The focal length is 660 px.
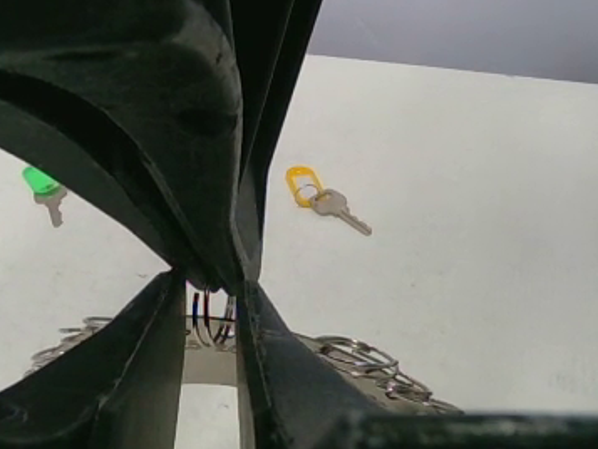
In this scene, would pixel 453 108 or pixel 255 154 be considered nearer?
pixel 255 154

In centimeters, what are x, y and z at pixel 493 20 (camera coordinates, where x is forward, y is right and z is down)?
(63.6, 18.1, -19.1)

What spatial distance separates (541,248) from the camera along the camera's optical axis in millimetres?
439

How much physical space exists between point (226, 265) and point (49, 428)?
0.243 ft

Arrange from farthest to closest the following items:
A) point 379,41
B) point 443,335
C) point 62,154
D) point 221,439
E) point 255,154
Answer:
point 379,41 > point 443,335 > point 221,439 > point 255,154 > point 62,154

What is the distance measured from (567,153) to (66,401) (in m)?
0.502

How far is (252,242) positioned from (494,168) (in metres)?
0.397

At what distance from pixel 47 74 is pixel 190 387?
312 mm

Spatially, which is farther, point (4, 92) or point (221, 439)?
point (221, 439)

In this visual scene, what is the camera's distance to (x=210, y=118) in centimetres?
9.0

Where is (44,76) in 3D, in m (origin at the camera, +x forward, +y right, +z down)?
(0.069, -0.028, -0.016)

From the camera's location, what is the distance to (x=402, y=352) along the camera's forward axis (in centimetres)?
37.8

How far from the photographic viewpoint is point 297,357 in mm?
97

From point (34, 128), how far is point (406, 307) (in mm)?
333

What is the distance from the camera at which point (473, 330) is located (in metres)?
0.389

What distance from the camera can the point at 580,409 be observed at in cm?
35.0

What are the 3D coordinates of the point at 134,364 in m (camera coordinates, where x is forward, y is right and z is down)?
(0.091, -0.023, 0.020)

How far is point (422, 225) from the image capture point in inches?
18.07

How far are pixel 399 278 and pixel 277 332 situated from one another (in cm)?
32.1

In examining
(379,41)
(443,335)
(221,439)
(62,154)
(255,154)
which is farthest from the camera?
(379,41)

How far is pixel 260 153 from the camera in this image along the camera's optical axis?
147 millimetres

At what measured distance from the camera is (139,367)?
90mm

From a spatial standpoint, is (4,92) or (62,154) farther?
(62,154)
